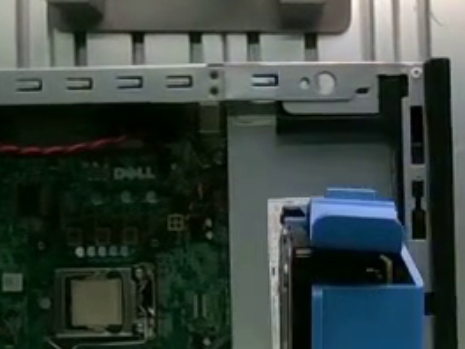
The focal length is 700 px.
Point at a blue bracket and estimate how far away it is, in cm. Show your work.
Location: (369, 326)
Endpoints: (313, 309), (424, 308)
Apparent span = √((424 − 313)² + (309 − 308)²) = 111 px
Actual span ≈ 1.9 cm
Depth = focal length × actual span / apparent span = 700 × 1.9 / 111 = 12.0 cm
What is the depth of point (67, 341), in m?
0.453
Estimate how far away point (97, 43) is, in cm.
47.8
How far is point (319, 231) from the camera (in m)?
0.124
